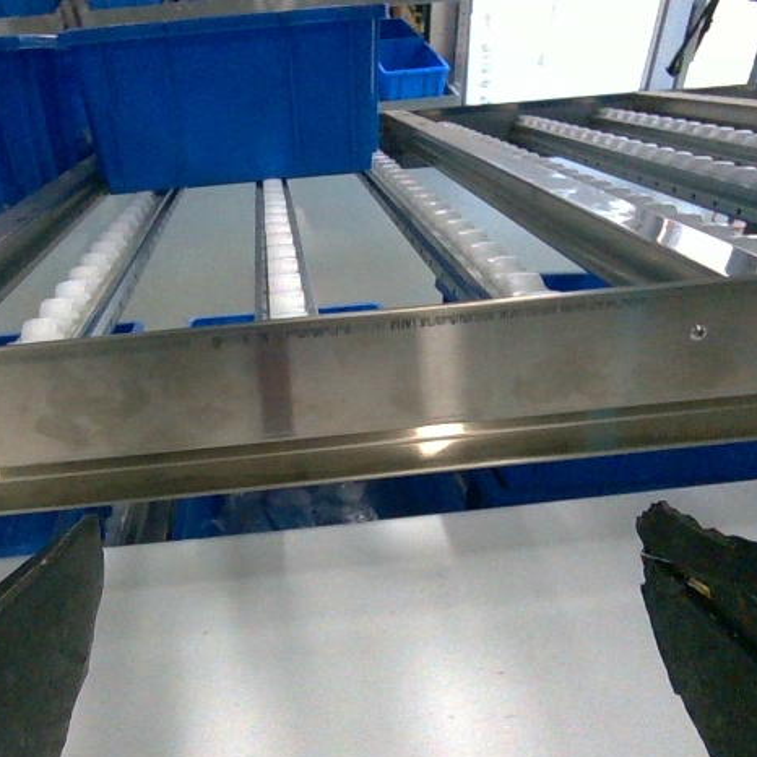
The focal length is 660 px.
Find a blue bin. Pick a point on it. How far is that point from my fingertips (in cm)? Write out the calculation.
Where the fingertips would meet: pixel (366, 553), depth ≈ 10.0 cm
Blue bin: pixel (192, 114), depth ≈ 73.1 cm
Ahead = object depth − fingertip depth = 73.1 − 10.0 = 63.1 cm
Right of the fingertips ≈ -13.8 cm
Down from the fingertips ≈ -34.7 cm
Total distance = √(ahead² + right² + down²) = √(63.1² + (-13.8)² + (-34.7)²) = 73.3 cm
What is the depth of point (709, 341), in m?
0.322
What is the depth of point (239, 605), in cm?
38.8
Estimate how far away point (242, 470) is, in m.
0.348
